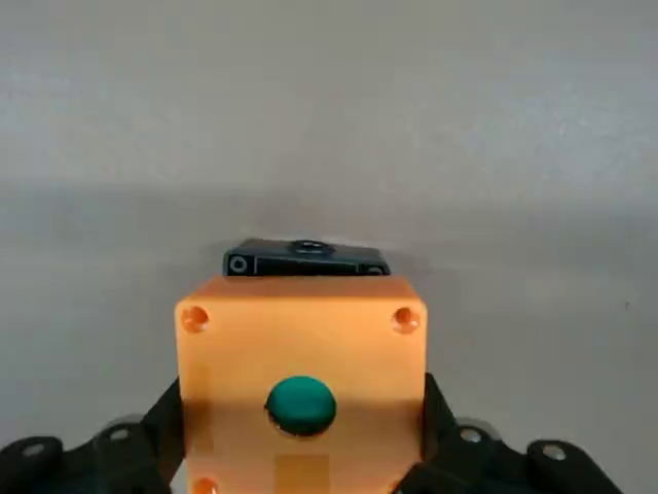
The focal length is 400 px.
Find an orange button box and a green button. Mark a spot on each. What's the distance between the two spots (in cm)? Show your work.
Orange button box: pixel (301, 350), depth ~ 12.2 cm
Green button: pixel (301, 402), depth ~ 12.5 cm
Difference across the image ~ 1.7 cm
Depth difference = 12.5 - 12.2 = 0.3 cm
Straight-line distance = sqrt(difference across the image**2 + depth difference**2) = sqrt(1.7**2 + 0.3**2) = 1.7 cm
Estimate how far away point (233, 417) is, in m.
0.125
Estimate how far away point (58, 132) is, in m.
0.188
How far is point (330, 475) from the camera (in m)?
0.128
